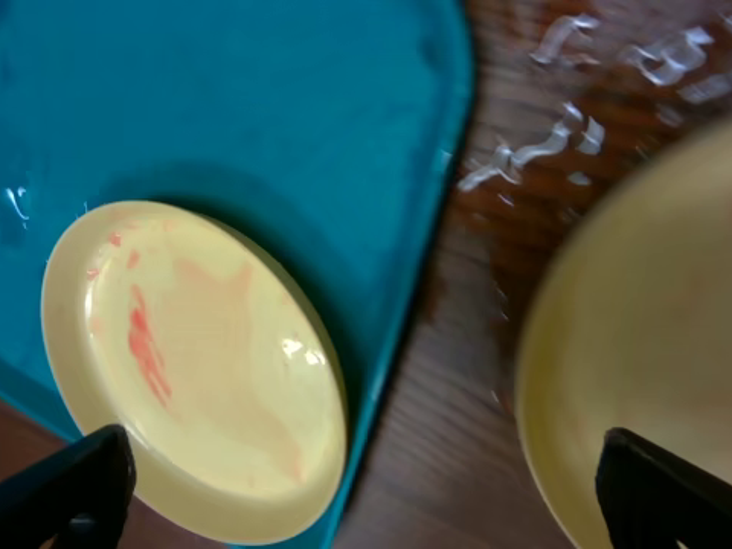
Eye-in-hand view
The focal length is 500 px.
> What's the spatial distance between the surface at (321, 450) and the surface at (545, 32) in mm? No need to be exact.
approximately 204 millimeters
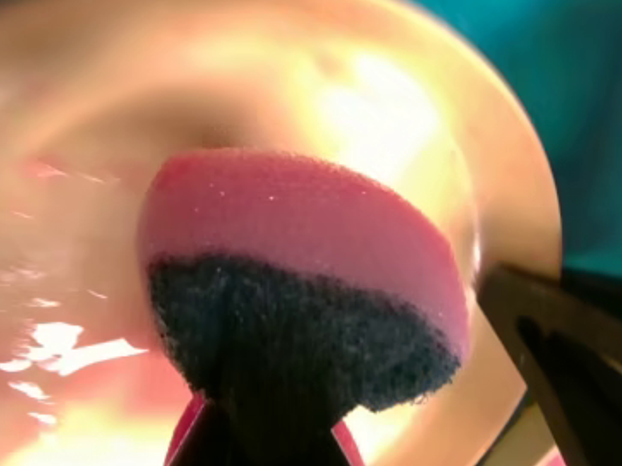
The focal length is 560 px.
> What's the spatial distance between the surface at (93, 98) and the surface at (299, 95) in mm? No need to be exact.
approximately 44 millimeters
